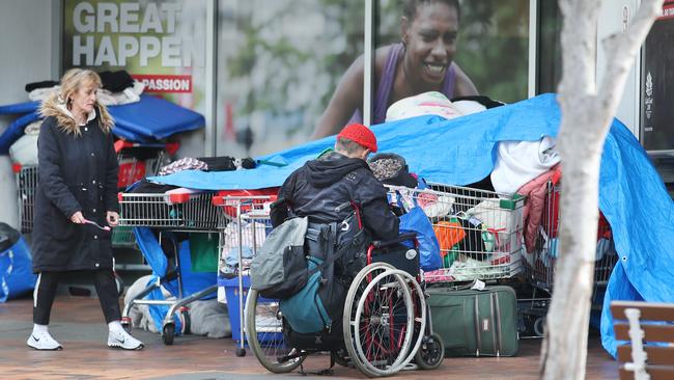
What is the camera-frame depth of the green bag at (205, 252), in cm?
2145.3
